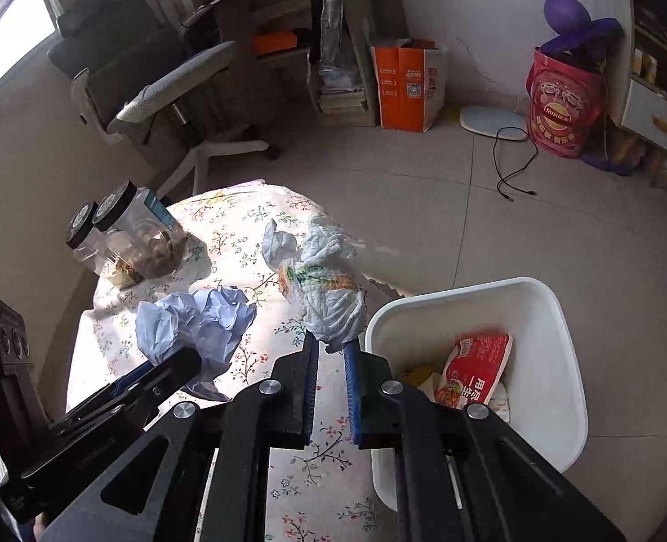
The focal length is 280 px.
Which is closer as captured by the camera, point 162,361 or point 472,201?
point 162,361

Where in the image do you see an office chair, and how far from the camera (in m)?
[162,95], 0.543 m

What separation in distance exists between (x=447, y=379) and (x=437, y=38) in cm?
114.5

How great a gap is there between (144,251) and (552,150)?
3.875 feet

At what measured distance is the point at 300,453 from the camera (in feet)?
0.75

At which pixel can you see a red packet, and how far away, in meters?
(476, 372), 0.347 meters

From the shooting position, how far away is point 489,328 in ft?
1.07

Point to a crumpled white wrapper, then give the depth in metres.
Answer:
[328, 283], 0.109 metres

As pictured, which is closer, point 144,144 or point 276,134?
point 144,144

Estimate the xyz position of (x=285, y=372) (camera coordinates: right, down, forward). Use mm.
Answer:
(-16, 34, 88)

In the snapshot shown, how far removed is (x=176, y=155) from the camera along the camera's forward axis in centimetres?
108.2

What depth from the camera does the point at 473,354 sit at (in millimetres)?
346

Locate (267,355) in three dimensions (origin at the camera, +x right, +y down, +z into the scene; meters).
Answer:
(-0.074, 0.094, 0.295)

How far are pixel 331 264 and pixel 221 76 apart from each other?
130.8cm

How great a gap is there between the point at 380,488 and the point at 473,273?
0.49 m

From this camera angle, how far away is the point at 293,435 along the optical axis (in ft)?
0.21

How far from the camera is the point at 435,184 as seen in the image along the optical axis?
2.378 ft

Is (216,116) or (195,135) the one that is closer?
(195,135)

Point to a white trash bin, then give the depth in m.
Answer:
[553,331], 0.230 m

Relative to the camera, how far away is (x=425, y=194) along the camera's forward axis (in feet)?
2.35

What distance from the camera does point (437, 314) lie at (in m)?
0.29

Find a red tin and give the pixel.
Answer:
[565, 107]

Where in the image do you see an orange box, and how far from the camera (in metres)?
(406, 89), 0.763 metres
